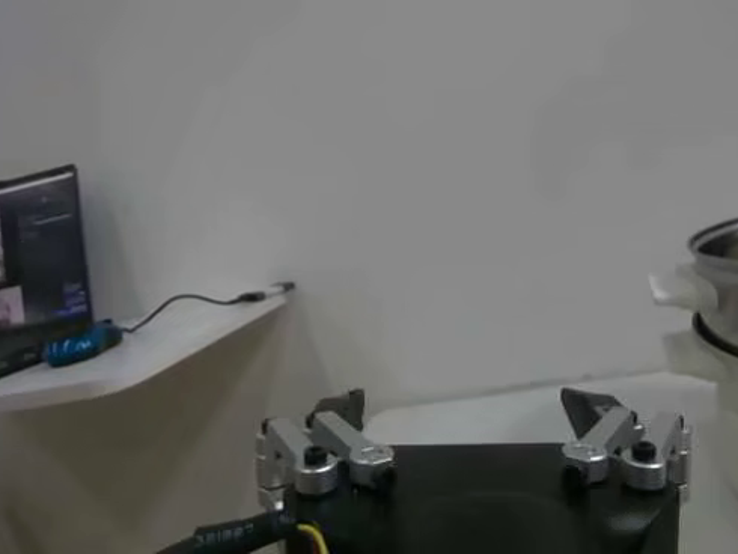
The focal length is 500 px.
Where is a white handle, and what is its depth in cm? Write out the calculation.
Position in the image: (683, 291)
Edge pixels: (651, 288), (714, 288)
Size in pixels = 714 − 651 = 63 px
Actual size ≈ 4.7 cm
Distance from the camera = focal length × actual size ÷ size in pixels = 500 × 4.7 ÷ 63 = 37.3 cm
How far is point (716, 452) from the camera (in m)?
0.49
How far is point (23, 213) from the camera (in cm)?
75.9
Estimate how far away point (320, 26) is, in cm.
68.5
